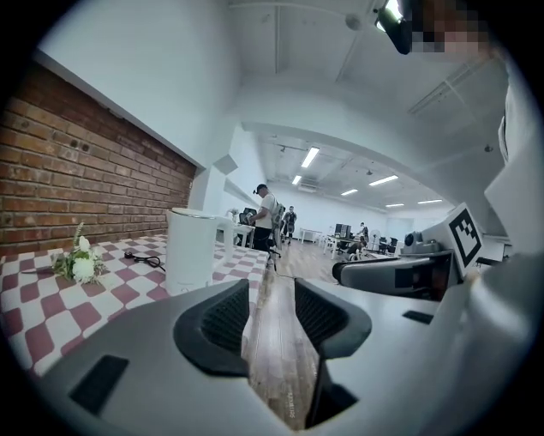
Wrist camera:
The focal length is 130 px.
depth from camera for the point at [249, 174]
3.0 meters

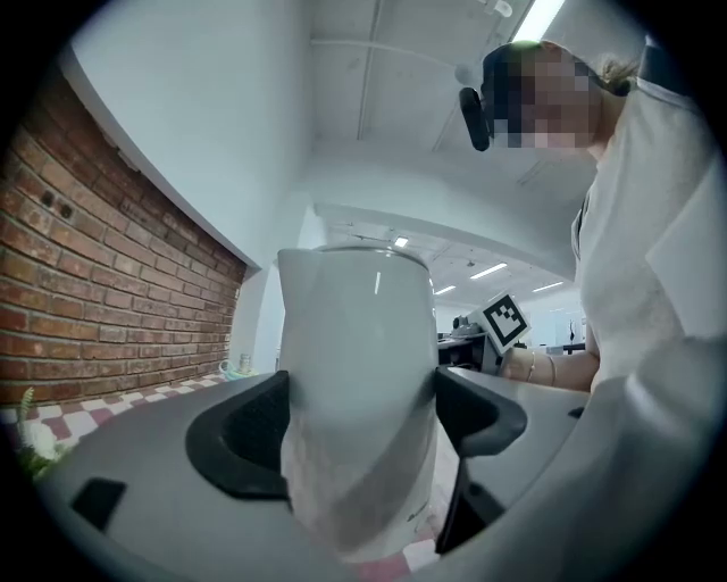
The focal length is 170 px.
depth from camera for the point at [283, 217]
1.2 meters

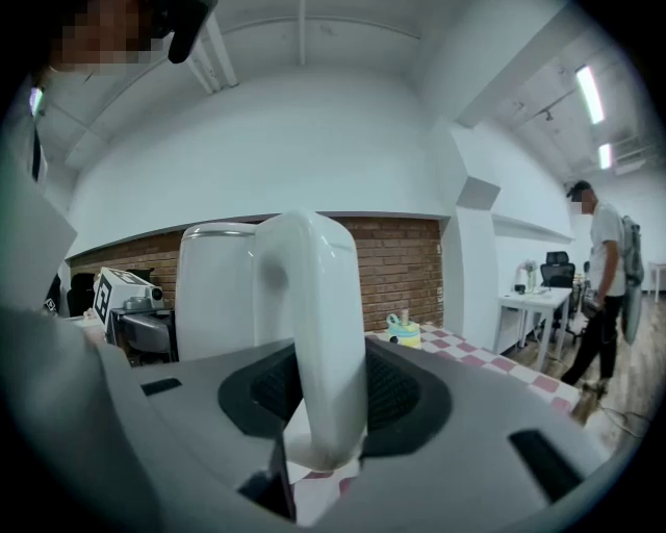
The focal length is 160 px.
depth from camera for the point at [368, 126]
0.9 meters

